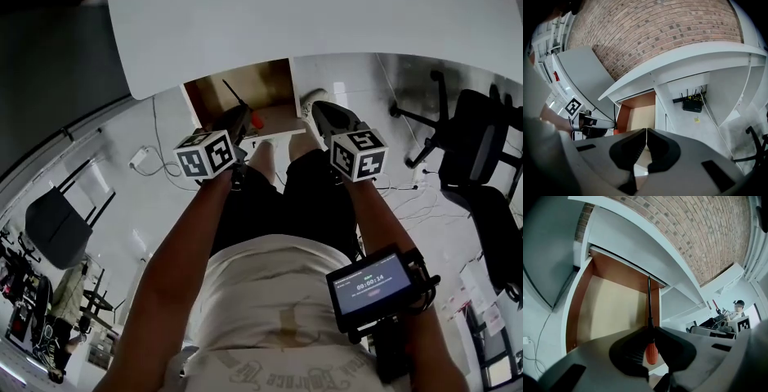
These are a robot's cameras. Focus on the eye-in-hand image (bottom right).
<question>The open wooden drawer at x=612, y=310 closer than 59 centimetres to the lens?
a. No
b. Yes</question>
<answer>b.</answer>
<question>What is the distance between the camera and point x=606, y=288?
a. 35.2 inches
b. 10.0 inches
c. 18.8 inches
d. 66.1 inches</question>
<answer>b.</answer>
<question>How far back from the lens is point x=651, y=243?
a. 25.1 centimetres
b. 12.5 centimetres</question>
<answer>b.</answer>
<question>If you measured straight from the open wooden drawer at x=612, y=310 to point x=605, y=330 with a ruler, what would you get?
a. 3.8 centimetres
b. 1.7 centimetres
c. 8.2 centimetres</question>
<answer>c.</answer>
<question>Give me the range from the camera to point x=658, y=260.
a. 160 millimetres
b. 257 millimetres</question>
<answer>a.</answer>
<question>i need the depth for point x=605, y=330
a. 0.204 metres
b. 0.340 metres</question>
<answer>a.</answer>
